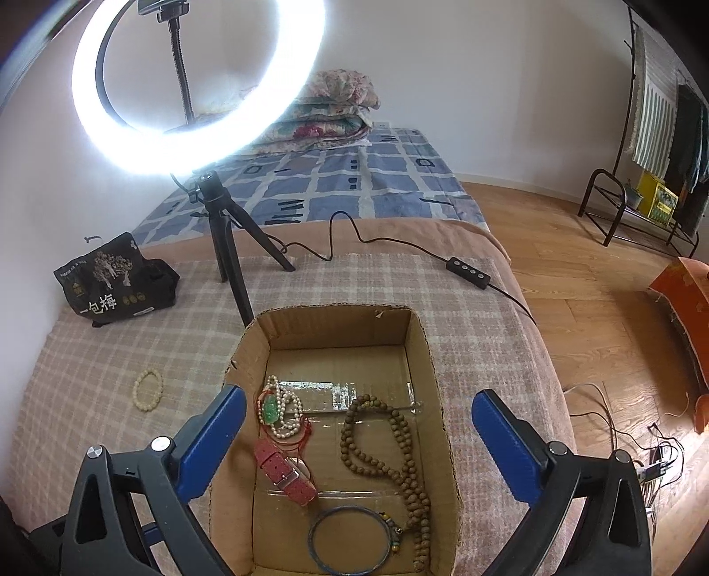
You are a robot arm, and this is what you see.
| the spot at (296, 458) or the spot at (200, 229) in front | the spot at (296, 458) |
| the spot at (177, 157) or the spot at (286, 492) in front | the spot at (286, 492) |
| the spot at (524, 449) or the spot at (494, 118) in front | the spot at (524, 449) |
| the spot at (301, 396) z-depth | 26 centimetres |
